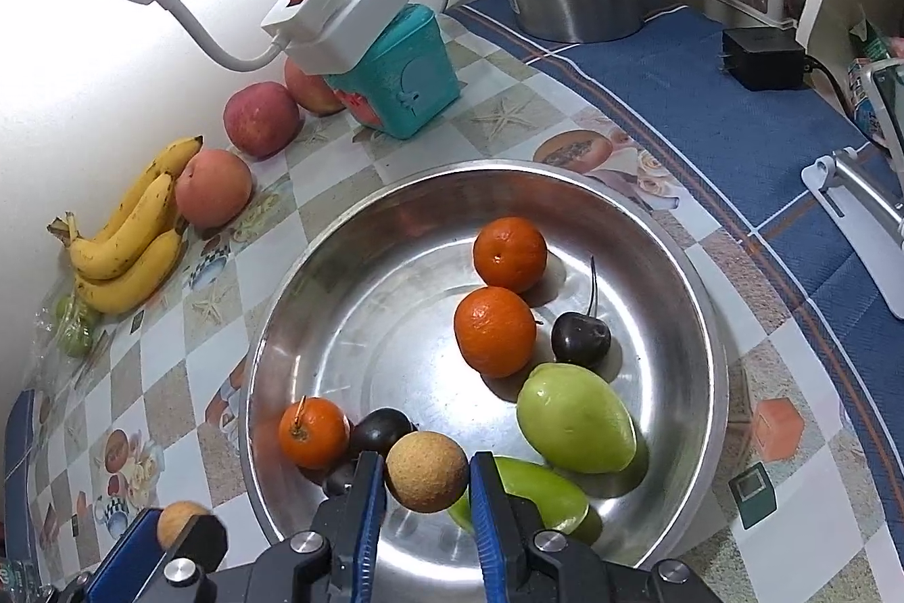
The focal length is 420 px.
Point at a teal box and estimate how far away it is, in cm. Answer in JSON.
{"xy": [402, 83], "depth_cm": 23.6}
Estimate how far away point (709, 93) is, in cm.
19.8
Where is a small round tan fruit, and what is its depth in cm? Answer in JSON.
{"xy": [424, 465], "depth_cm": 11.4}
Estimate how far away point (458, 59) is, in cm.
29.9
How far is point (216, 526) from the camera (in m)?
0.13
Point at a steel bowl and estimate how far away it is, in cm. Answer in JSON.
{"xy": [357, 330], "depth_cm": 23.5}
